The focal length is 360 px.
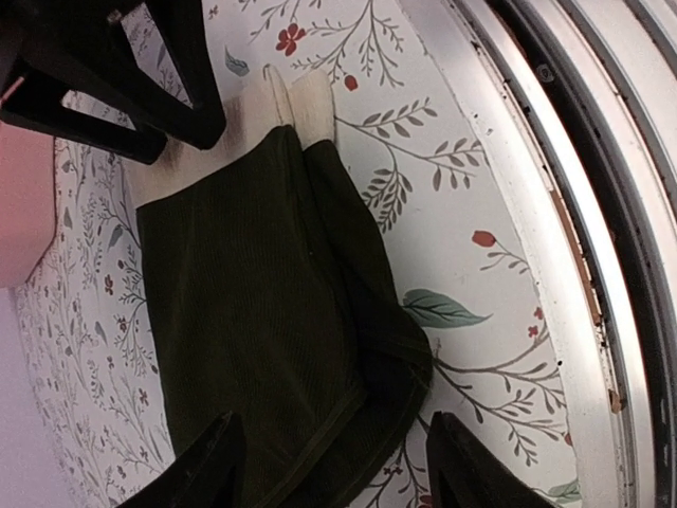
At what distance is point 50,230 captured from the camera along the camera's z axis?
0.31m

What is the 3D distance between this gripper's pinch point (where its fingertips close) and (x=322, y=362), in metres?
0.04

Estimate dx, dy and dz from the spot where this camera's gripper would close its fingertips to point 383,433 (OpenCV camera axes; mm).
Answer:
(19, 24, 42)

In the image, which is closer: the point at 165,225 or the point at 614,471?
the point at 614,471

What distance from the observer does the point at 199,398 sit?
177mm

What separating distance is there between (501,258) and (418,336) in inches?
1.64

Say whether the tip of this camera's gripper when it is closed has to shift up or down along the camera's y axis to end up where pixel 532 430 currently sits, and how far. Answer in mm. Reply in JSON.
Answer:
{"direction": "down", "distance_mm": 18}

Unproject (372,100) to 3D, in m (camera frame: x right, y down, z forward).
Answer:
(0.016, -0.063, 0.144)

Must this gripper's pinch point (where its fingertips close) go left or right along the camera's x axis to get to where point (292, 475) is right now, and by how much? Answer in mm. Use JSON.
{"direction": "left", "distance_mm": 21}

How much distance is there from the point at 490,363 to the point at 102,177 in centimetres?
31.0

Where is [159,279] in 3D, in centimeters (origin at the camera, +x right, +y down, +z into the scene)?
(-10.0, 1.8, 18.8)

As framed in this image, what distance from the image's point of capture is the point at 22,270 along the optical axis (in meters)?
0.35

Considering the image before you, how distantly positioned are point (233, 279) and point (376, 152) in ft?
0.28

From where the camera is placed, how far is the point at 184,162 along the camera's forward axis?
0.18 meters

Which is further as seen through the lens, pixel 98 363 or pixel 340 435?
pixel 98 363

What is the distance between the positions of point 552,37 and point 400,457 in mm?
185

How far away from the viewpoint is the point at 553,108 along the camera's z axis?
0.12 m

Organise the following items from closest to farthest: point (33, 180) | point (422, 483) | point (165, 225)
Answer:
point (422, 483) < point (165, 225) < point (33, 180)

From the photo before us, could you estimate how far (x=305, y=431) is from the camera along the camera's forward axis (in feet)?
0.47

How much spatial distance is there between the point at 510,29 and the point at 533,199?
82 mm

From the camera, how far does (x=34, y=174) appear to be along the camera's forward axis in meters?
0.30

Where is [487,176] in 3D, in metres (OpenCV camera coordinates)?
(0.056, -0.027, 0.123)

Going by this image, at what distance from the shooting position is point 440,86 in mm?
130

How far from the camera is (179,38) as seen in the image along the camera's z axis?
4.04 inches

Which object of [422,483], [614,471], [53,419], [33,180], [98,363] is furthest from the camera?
[53,419]

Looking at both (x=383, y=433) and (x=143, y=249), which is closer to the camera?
(x=383, y=433)

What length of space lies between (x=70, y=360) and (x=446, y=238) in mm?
400
